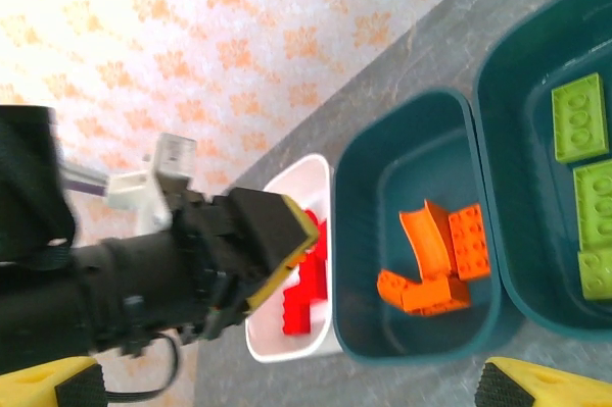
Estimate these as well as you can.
Along the gripper's forward direction, how far do the fingertips have left to the green lego at (578, 104)? Measure in metres. Roughly is fine.

0.25 m

fingers to the teal container at (563, 43) how far
Measure in metres. Roughly is fine.

0.36 m

side-to-side offset of the green lego at (578, 104) from fingertips
Measure in metres. Roughly is fine.

0.22 m right

up or down, tool frame, gripper line to the green lego at (578, 104), how far
Measure in metres. Roughly is fine.

0.02 m up

